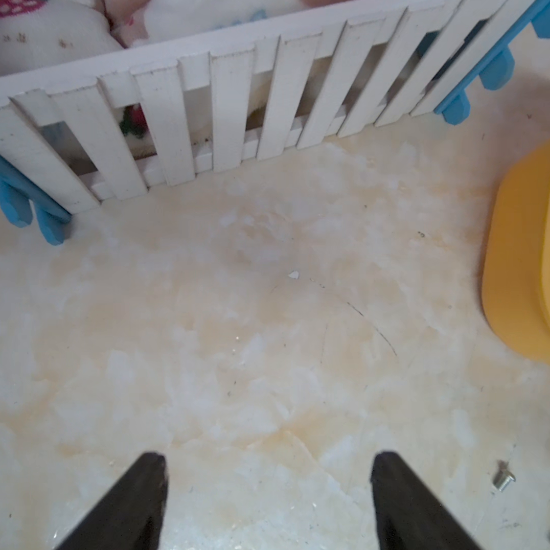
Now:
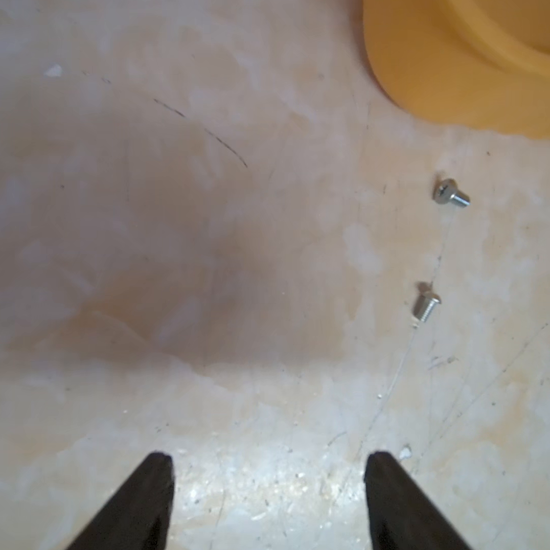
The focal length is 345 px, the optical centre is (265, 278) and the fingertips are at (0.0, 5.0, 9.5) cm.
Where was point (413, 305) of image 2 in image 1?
[493, 476]
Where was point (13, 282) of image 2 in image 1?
[243, 401]
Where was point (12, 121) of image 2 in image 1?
[264, 300]
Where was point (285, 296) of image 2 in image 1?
[408, 450]
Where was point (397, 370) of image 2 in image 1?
[477, 524]
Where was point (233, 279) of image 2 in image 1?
[376, 430]
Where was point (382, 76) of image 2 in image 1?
[491, 319]
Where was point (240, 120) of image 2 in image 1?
[396, 325]
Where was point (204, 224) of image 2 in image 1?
[363, 387]
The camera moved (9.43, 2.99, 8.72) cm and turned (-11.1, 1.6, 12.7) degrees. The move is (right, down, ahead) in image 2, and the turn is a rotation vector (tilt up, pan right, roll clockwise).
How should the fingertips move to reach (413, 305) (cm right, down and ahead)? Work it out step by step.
Same point in image 1: (493, 476)
Lens distortion: small
Without the rotation = (493, 476) rotated by (11.1, -1.6, -12.7) degrees = (491, 346)
Disparity in x = 491 - 413 = 78 px
Pixels from centre = 491 - 265 = 226 px
Depth = (focal length · move right - pixels from centre · move ahead) / disparity = (345 · 9.43 - 226 · 8.72) / 78 = (3253.35 - 1970.72) / 78 = 1282.63 / 78 = 16.4 cm
Right of the camera = (x - centre x) · depth / focal length = (413 - 265) · 16.4 / 345 = 7.0 cm
Down from the camera = (y - centre y) · depth / focal length = (305 - 278) · 16.4 / 345 = 1.3 cm
Offset = (right, down, depth) - fingertips = (7.0, 1.3, 16.4) - (0.0, 5.0, 9.5) = (7.0, -3.7, 6.9) cm
Between the fingers? no
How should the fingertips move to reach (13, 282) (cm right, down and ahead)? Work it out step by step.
Same point in image 1: (243, 401)
Lens distortion: small
Without the rotation = (243, 401) rotated by (11.1, -1.6, -12.7) degrees = (254, 333)
Disparity in x = 254 - 13 = 241 px
Pixels from centre = 254 - 265 = -11 px
Depth = (focal length · move right - pixels from centre · move ahead) / disparity = (345 · 9.43 - (-11) · 8.72) / 241 = (3253.35 - (-95.92)) / 241 = 3349.27 / 241 = 13.9 cm
Right of the camera = (x - centre x) · depth / focal length = (13 - 265) · 13.9 / 345 = -10.2 cm
Down from the camera = (y - centre y) · depth / focal length = (282 - 278) · 13.9 / 345 = 0.2 cm
Offset = (right, down, depth) - fingertips = (-10.2, 0.2, 13.9) - (0.0, 5.0, 9.5) = (-10.2, -4.8, 4.4) cm
Between the fingers? no
